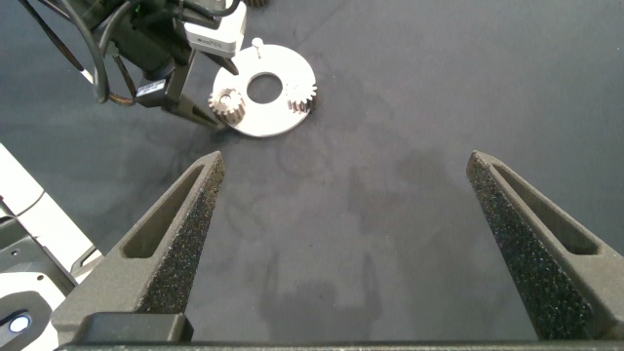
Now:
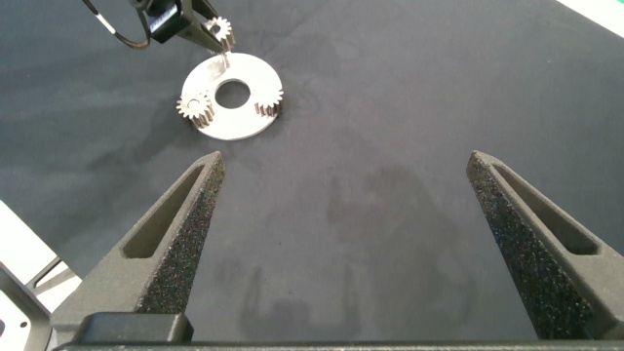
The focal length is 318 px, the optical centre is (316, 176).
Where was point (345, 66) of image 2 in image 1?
[383, 57]
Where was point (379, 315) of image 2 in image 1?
[413, 325]
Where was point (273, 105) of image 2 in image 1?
[306, 101]
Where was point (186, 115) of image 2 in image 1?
[218, 111]
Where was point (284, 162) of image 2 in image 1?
[316, 160]
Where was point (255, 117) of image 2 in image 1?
[288, 113]
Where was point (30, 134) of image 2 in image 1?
[72, 128]
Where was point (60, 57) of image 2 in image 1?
hidden
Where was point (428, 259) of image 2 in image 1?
[468, 269]
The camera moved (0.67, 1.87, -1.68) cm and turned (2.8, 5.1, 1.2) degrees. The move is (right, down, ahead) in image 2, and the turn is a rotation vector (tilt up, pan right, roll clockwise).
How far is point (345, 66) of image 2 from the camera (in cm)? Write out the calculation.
Match in image 1: (383, 57)
Lens distortion: small
With the camera's turn undone = (383, 57) rotated by (-2.8, -5.1, -1.2) degrees = (351, 75)
Disparity in y = 75 - 66 = 9 px, too small to triangulate
Depth ≈ 47.5 cm
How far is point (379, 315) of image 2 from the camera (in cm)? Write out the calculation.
Match in image 1: (413, 325)
Lens distortion: small
With the camera's turn undone = (413, 325) rotated by (-2.8, -5.1, -1.2) degrees = (388, 339)
Disparity in y = 339 - 315 = 24 px
Pixels from centre = 339 - 176 = 163 px
Depth = (focal length × move down - pixels from centre × move ahead) / disparity = (318 × 1.87 - 163 × (-1.68)) / 24 = (594.66 - (-273.84)) / 24 = 868.5 / 24 = 36.2 cm
